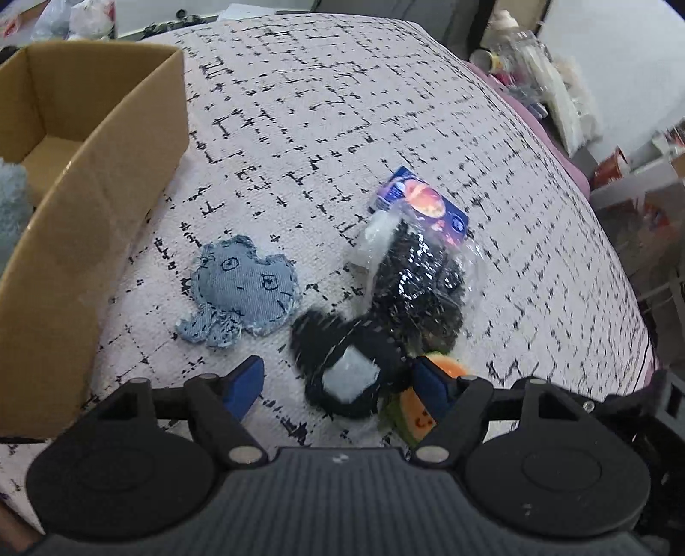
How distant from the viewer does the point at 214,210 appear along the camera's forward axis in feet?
0.63

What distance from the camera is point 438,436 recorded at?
0.07 meters

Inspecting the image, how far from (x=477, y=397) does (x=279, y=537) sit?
6.8 cm

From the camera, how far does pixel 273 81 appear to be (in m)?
0.25

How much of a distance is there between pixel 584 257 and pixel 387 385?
35.5 cm

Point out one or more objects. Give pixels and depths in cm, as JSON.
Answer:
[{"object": "open cardboard box", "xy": [86, 171], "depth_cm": 8.5}, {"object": "pale blue square", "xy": [343, 372], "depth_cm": 14.1}, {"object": "patterned bedspread", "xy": [343, 128], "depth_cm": 25.5}, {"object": "blue tissue pack", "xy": [424, 205], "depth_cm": 22.0}]

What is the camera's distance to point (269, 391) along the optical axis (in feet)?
0.51

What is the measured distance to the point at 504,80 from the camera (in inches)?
21.04

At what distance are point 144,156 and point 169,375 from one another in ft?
0.37

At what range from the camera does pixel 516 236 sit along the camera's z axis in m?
0.28

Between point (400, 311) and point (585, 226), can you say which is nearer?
point (400, 311)

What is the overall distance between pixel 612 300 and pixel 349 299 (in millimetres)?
398

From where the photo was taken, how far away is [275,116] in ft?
0.77

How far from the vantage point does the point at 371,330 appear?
0.15 metres

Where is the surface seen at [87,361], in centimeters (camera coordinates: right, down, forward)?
(-12.4, 3.8, 11.8)

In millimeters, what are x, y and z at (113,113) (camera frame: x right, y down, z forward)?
(-89, -67, 88)

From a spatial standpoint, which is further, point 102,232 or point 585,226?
point 585,226

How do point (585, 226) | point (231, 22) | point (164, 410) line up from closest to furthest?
point (164, 410), point (231, 22), point (585, 226)
